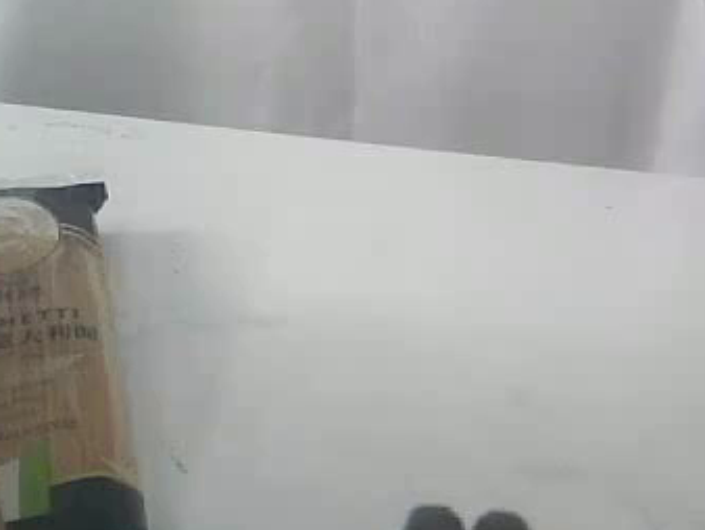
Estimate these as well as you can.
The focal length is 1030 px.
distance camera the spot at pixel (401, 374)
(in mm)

Relative to the camera, the spot at pixel (401, 374) sits at a depth of 481 mm.

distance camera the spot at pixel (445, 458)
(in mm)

Relative to the camera, the spot at pixel (445, 458) sits at a depth of 428 mm.

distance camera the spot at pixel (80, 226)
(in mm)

Relative to the camera, the spot at pixel (80, 226) sits at a depth of 538 mm.

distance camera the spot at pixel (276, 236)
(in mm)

Relative to the camera, the spot at pixel (276, 236) sits at a depth of 599 mm.

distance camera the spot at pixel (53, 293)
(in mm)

Relative to the camera, the spot at pixel (53, 293) sits at a depth of 472 mm.

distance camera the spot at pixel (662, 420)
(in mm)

Relative to the camera, the spot at pixel (662, 420) sits at a depth of 460 mm.

